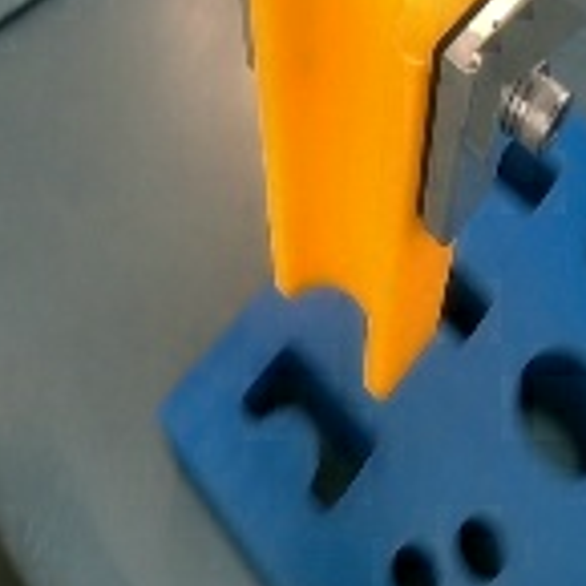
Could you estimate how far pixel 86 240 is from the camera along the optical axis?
0.35 meters

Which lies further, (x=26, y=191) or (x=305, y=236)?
(x=26, y=191)

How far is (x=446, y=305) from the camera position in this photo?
30.0 cm

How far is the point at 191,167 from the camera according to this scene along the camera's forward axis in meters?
0.37

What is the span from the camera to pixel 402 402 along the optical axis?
257mm

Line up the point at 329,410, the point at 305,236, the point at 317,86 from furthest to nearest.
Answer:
the point at 329,410 > the point at 305,236 > the point at 317,86

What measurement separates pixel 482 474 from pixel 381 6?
0.544 ft

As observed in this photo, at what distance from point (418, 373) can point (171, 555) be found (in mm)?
124

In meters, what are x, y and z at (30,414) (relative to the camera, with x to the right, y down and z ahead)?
(-0.126, 0.044, 0.313)

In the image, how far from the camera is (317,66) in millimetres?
140

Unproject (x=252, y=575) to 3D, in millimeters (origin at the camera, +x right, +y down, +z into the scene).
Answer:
(-17, 92, 281)

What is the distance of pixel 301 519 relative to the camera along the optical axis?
0.24 metres

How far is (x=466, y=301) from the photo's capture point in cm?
28.7

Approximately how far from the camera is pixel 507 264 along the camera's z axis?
0.28m

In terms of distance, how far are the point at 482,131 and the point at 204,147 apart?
281mm

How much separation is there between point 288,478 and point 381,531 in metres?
0.04

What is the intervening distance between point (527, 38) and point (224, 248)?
25.7 centimetres

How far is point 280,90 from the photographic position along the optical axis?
14.2cm

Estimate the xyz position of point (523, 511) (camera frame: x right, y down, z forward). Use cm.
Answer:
(8.8, 6.2, 23.9)

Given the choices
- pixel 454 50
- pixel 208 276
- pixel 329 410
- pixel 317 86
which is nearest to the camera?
pixel 454 50

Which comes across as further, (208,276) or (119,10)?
(119,10)

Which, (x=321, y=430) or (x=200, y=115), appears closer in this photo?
(x=321, y=430)

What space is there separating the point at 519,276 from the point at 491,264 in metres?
0.01
